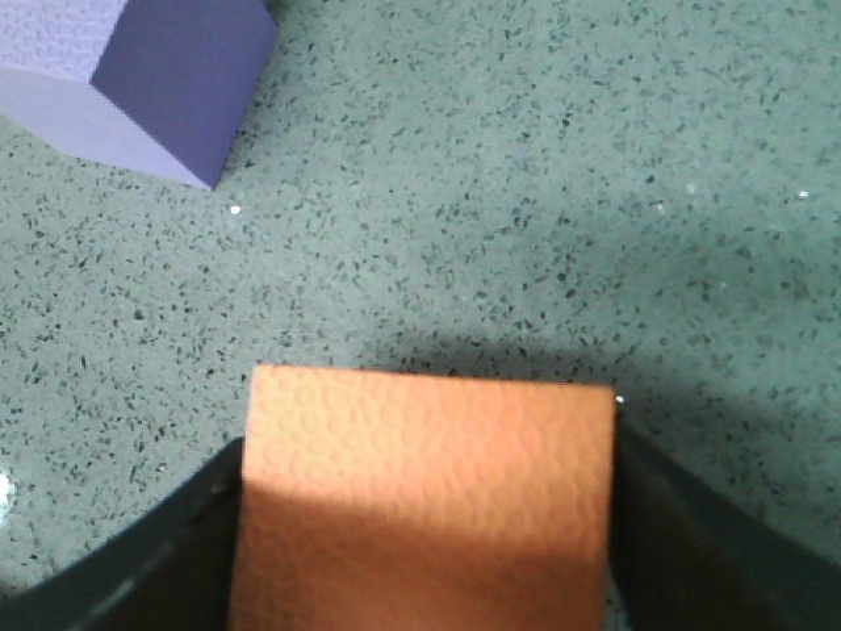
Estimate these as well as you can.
**In the image from the wrist camera, what shift lines the gripper up on the purple cube seen at (133, 84)? (Unit: mm) Roughly is fine. Reply in plain English.**
Approximately 73 mm left and 64 mm up.

**Along the approach axis, how far is the purple cube seen at (133, 84) ahead of the jaws? (Unit: mm) Roughly is fine. Reply in plain English.**
Roughly 70 mm.

